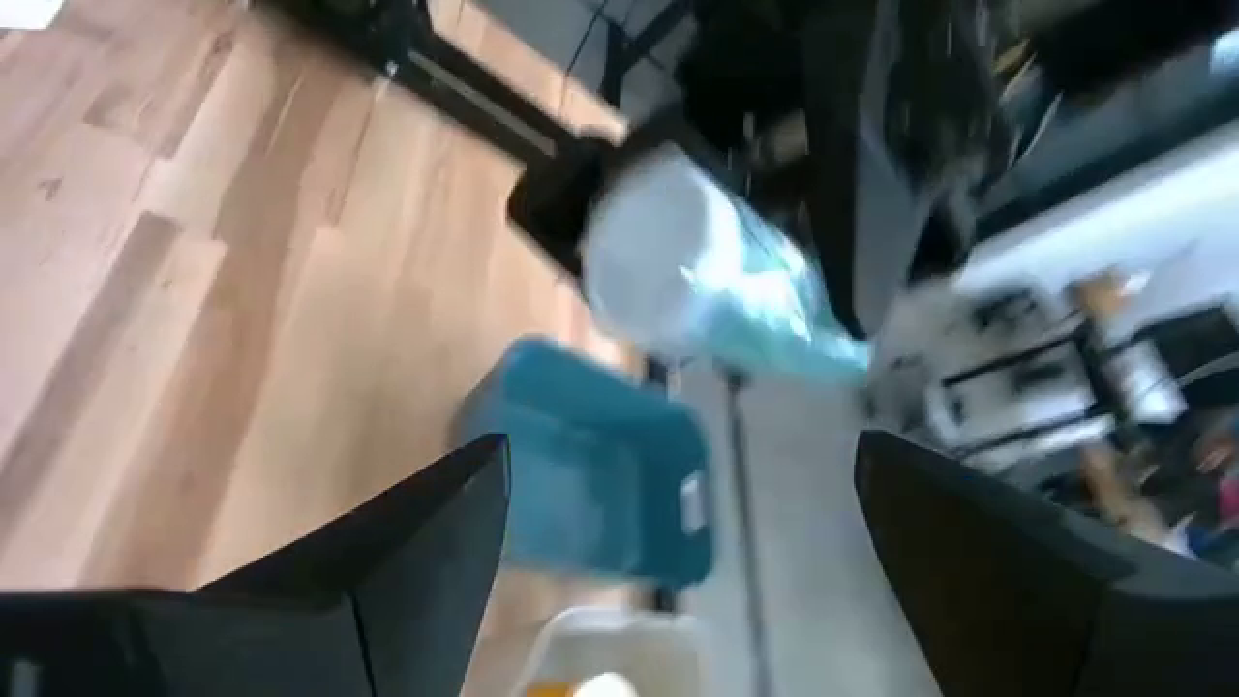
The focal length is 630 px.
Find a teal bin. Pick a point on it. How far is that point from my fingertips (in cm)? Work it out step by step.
Where the fingertips would meet: pixel (692, 455), depth: about 10.9 cm
Teal bin: pixel (608, 510), depth: about 51.2 cm
Forward = object depth - fingertip depth = 51.2 - 10.9 = 40.3 cm
Right of the fingertips: about -2.9 cm
Down from the fingertips: about 11.3 cm
Total distance = sqrt(forward^2 + right^2 + down^2) = sqrt(40.3^2 + (-2.9)^2 + 11.3^2) = 42.0 cm
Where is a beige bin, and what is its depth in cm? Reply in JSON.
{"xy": [601, 639], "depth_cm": 43.1}
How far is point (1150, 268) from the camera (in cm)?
344.8
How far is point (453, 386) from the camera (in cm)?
45.9
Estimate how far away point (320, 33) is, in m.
0.492
